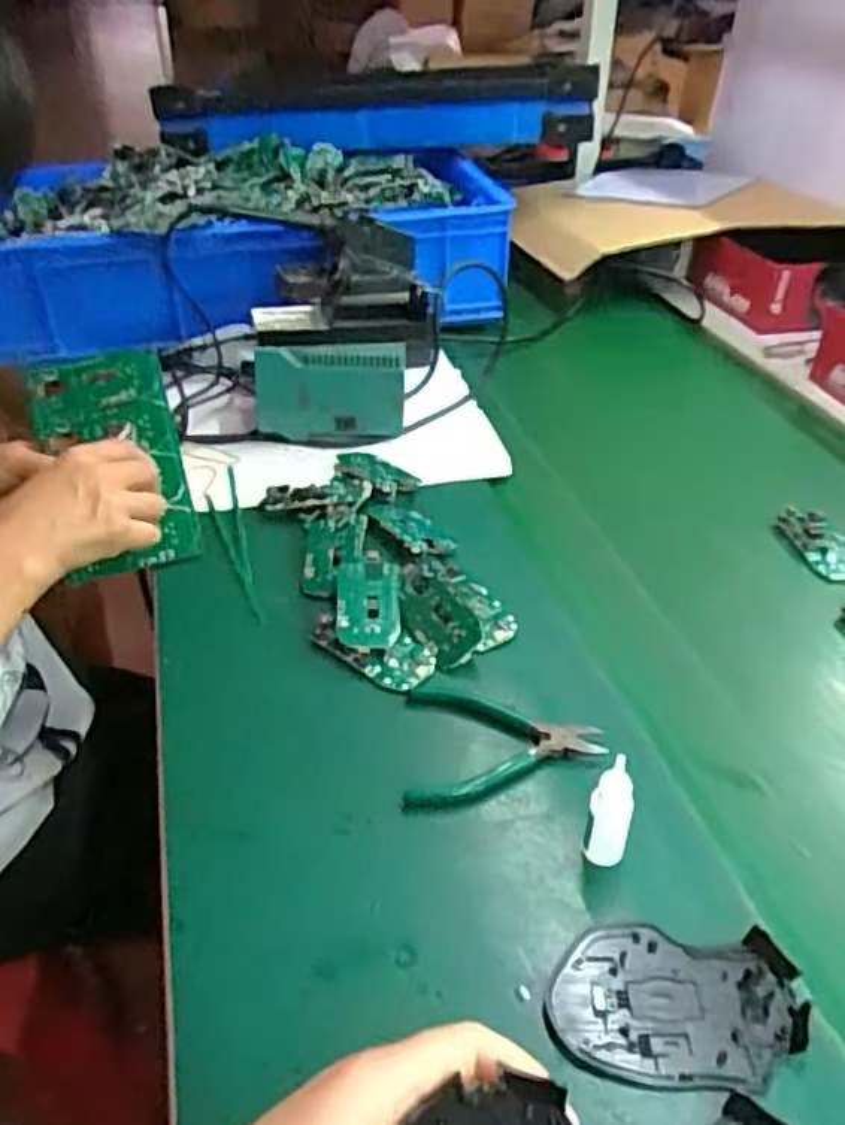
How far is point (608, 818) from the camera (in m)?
0.454
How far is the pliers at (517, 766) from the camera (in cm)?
53.8
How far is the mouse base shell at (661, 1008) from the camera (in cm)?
41.3
